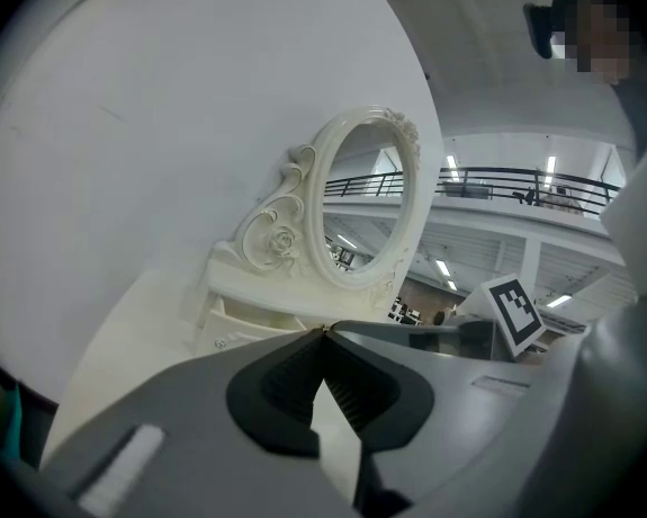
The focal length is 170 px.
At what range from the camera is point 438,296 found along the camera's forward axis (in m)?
5.807

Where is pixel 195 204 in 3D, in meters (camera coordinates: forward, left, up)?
(0.288, 0.262, 0.109)

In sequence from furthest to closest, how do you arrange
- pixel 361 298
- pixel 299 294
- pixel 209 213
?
pixel 361 298 → pixel 299 294 → pixel 209 213

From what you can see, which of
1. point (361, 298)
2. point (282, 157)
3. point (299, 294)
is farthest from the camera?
point (361, 298)

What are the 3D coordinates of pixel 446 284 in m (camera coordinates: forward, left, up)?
(5.435, -4.476, -0.965)

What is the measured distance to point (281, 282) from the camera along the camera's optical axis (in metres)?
0.419

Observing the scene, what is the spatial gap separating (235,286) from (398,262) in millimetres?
672

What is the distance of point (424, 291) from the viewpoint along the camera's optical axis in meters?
6.212

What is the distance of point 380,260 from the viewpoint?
2.197ft

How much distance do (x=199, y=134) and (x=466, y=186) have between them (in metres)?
3.861

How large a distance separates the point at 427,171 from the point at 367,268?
0.695m

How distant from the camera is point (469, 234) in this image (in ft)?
8.237

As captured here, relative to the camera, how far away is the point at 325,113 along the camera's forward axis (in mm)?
389

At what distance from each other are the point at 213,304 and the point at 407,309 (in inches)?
291.13

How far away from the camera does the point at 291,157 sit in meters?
0.371

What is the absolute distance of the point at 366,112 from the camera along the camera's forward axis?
0.414 metres

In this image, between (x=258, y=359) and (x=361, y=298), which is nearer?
(x=258, y=359)

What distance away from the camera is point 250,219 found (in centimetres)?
33.2

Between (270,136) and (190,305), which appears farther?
(270,136)

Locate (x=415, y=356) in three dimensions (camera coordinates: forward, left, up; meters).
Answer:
(0.071, -0.045, -0.048)

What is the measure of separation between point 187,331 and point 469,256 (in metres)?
4.722

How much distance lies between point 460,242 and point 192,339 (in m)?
4.152

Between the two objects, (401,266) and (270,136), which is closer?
(270,136)
